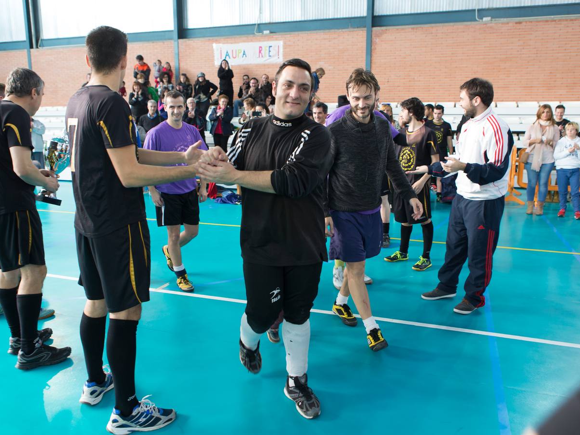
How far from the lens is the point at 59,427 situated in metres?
2.64

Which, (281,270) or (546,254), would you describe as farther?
(546,254)

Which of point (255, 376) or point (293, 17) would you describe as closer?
point (255, 376)

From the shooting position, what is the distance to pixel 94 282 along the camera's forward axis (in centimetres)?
259

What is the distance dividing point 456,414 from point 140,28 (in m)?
18.9

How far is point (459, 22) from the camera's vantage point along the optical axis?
1407 centimetres

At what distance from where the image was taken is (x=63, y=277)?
5.24 m

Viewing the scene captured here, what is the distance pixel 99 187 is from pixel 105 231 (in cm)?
24

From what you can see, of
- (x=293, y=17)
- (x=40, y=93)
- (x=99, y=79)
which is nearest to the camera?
(x=99, y=79)

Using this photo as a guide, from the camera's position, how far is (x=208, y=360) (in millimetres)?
3368

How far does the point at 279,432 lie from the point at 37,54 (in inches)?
856

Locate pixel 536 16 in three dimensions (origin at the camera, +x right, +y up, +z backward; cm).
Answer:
(755, 616, -1336)

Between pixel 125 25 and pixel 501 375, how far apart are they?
19.2 m

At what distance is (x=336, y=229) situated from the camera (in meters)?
3.60

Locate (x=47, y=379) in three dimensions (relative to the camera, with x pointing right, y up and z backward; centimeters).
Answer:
(-171, -114, -317)

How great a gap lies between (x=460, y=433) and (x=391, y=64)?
46.8 feet

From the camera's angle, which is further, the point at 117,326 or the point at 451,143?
the point at 451,143

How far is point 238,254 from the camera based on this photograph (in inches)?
241

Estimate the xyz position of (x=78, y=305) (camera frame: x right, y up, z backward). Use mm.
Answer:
(-2107, -878, -4454)

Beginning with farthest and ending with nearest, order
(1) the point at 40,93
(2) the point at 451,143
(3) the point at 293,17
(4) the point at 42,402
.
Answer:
(3) the point at 293,17, (2) the point at 451,143, (1) the point at 40,93, (4) the point at 42,402

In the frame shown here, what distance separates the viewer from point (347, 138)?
344cm

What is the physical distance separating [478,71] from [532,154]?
6.16 meters

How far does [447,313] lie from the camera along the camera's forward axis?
422 cm
